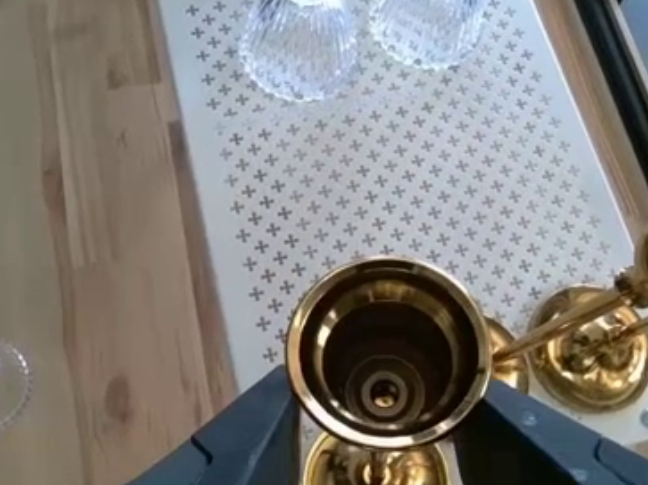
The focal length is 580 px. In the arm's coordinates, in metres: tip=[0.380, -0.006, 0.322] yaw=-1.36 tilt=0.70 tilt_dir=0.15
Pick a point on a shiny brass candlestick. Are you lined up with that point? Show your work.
Shiny brass candlestick: at (400, 352)
Spot straight below the gripper: (381, 389)
Gap right in the image ≈ 0.004 m
Gap up in the image ≈ 0.007 m
Image right, in the arm's axes = (cos(yaw), sin(yaw)) = (cos(-1.36), sin(-1.36)) = (0.209, -0.978)
Image up, in the arm's axes = (-sin(yaw), cos(yaw)) = (0.978, 0.209)
Move = gap right × image right + gap up × image up = 0.004 × (0.209, -0.978) + 0.007 × (0.978, 0.209) = (0.008, -0.002) m
Goal = tip + move = (0.380, -0.006) + (0.008, -0.002) = (0.388, -0.008) m
Distance to move = √(0.008² + (-0.002)²) = 0.008 m
Lined up (within 0.02 m)? 0.008 < 0.02, so yes
